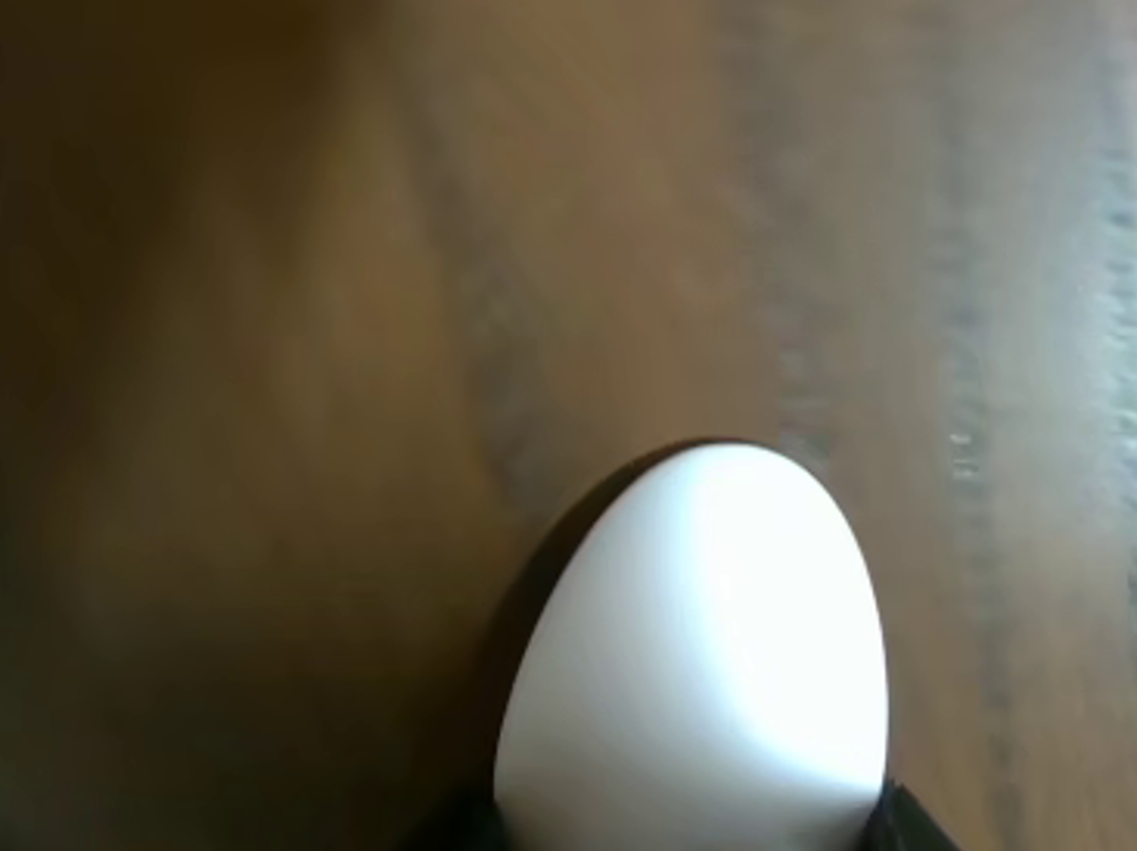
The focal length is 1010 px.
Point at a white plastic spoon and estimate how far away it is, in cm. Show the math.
Position in the image: (691, 762)
Edges: (498, 750), (883, 750)
Span in the image = 883 - 498 = 385 px
Actual span ≈ 3.5 cm
Distance = focal length · actual span / span in the image = 1010 · 3.5 / 385 = 9.2 cm
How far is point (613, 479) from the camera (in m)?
0.087
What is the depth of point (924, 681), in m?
0.092
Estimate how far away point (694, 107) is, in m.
0.077
